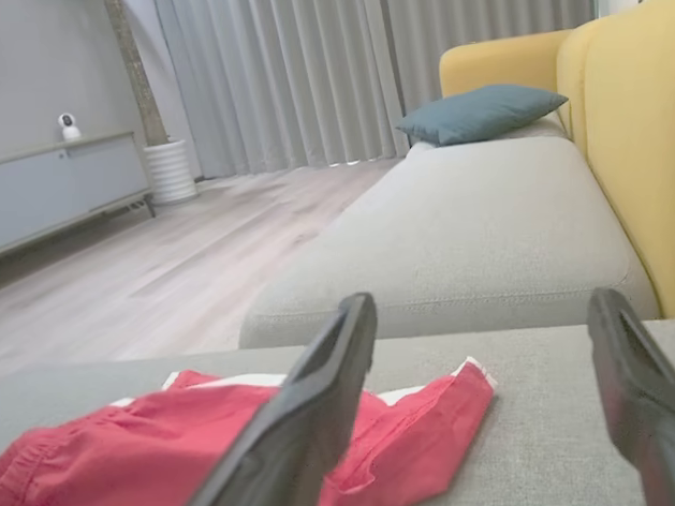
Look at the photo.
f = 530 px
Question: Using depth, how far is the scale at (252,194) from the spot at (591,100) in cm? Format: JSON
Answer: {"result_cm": null}

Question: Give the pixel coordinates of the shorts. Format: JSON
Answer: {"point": [109, 471]}

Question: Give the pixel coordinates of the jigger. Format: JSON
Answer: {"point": null}

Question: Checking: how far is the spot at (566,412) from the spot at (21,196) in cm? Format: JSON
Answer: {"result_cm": 275.8}

